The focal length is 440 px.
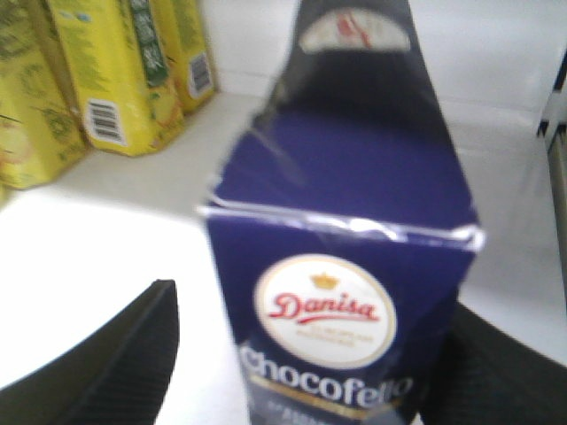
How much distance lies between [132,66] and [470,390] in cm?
26.9

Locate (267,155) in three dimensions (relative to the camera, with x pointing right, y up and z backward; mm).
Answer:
(-3, 7, -72)

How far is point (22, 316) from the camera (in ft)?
0.668

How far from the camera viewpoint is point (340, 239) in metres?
0.061

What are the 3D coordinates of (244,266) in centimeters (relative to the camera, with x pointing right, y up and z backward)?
(-0.6, -1.1, -6.7)

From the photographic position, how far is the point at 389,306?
67 mm

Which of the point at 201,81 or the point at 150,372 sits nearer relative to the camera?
the point at 150,372

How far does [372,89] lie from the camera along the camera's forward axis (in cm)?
8.2

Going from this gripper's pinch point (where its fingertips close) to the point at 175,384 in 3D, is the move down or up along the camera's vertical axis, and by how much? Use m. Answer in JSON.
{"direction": "down", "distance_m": 0.044}

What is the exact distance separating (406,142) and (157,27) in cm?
26.6

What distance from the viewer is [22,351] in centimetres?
18.8

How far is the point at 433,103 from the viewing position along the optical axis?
3.22 inches

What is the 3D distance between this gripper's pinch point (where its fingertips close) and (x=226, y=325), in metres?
0.085

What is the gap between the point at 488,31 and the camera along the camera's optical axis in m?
0.294

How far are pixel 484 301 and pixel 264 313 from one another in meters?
0.163

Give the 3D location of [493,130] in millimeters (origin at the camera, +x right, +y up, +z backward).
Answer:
(156, 50, -329)

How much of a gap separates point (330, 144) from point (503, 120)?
0.976ft

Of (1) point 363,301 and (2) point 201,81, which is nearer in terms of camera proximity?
(1) point 363,301

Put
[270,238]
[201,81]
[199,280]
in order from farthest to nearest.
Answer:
[201,81]
[199,280]
[270,238]

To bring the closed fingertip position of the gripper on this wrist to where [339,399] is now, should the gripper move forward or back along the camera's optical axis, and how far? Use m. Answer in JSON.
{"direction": "back", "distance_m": 0.038}

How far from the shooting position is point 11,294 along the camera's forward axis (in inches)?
8.45

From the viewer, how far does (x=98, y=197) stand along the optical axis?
278mm

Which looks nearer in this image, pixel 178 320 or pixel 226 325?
pixel 178 320

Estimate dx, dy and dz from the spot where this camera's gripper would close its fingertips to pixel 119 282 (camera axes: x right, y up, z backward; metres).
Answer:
(-0.082, -0.013, -0.098)

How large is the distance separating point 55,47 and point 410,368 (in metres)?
0.293

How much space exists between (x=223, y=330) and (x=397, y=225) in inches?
5.91

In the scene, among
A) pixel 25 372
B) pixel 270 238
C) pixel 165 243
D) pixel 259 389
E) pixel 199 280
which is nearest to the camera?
pixel 270 238
